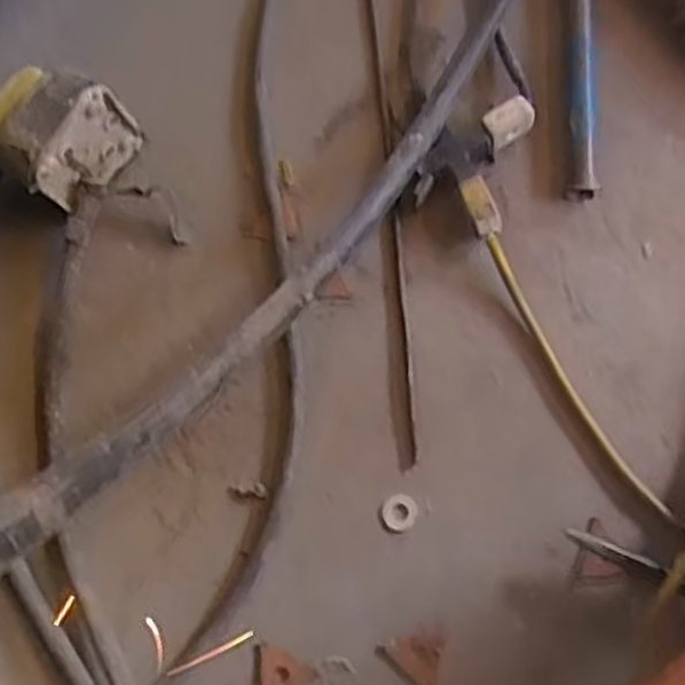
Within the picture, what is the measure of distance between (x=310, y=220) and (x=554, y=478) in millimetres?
258

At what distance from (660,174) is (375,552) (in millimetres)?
359

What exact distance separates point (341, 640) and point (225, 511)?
0.378 feet

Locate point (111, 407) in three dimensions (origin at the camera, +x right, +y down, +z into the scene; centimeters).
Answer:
(-16.3, 4.5, 60.1)

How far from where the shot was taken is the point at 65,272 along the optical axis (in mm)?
600

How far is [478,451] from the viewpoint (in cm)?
57.3

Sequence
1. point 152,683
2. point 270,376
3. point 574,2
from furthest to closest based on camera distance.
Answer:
point 574,2 → point 270,376 → point 152,683

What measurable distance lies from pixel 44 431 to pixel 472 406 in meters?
0.296

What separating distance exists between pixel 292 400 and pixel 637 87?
37.3cm

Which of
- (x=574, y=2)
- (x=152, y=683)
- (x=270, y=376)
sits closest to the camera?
(x=152, y=683)

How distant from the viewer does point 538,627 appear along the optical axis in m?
0.543

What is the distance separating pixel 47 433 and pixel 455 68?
398 mm

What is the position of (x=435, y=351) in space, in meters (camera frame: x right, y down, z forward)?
(0.068, 0.006, 0.595)

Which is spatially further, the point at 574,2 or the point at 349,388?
the point at 574,2

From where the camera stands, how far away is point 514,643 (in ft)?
1.777

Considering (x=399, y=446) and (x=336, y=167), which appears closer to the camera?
(x=399, y=446)

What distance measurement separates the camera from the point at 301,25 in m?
0.711

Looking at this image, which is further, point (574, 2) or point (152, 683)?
point (574, 2)

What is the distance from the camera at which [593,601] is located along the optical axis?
0.543 metres

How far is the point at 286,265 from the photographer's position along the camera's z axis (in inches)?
23.80

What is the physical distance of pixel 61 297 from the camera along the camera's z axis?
60.4cm

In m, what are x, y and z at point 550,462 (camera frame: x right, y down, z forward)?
(0.145, 0.083, 0.568)

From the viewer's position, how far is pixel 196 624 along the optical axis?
0.549 meters
